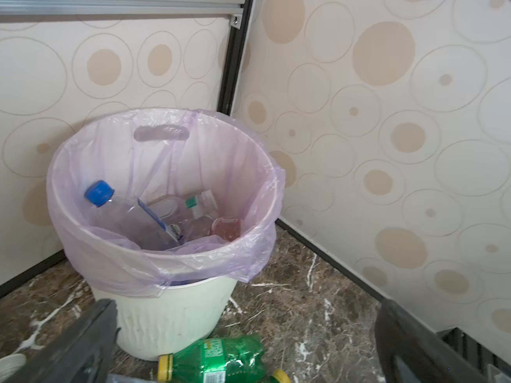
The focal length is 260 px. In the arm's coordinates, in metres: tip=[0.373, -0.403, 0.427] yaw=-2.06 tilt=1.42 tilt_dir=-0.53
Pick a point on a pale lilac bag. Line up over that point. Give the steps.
Pale lilac bag: at (159, 157)
Where the gripper would land: below the image
Error right in the image ≈ -0.108 m
Error up in the image ≈ 0.335 m
Image right, in the arm's axes = (cos(yaw), sin(yaw)) = (cos(-2.06), sin(-2.06)) = (-0.470, -0.883)
Image up, in the arm's axes = (-sin(yaw), cos(yaw)) = (0.883, -0.470)
Move = error right · image right + error up · image up = -0.108 · (-0.470, -0.883) + 0.335 · (0.883, -0.470) = (0.347, -0.062) m
New position = tip + move = (0.373, -0.403) + (0.347, -0.062) = (0.720, -0.465) m
Length of the move = √(0.347² + (-0.062)²) = 0.352 m
Lined up to begin with (within 0.02 m)? 0.352 ≥ 0.02, so no
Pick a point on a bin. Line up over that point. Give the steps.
Bin: at (168, 320)
Where the gripper would land: below the image
Error right in the image ≈ -0.038 m
Error up in the image ≈ 0.112 m
Image right, in the arm's axes = (cos(yaw), sin(yaw)) = (cos(-2.06), sin(-2.06)) = (-0.470, -0.883)
Image up, in the arm's axes = (-sin(yaw), cos(yaw)) = (0.883, -0.470)
Move = error right · image right + error up · image up = -0.038 · (-0.470, -0.883) + 0.112 · (0.883, -0.470) = (0.117, -0.019) m
New position = tip + move = (0.373, -0.403) + (0.117, -0.019) = (0.490, -0.422) m
Length of the move = √(0.117² + (-0.019)²) = 0.119 m
Lined up to begin with (within 0.02 m)? 0.119 ≥ 0.02, so no
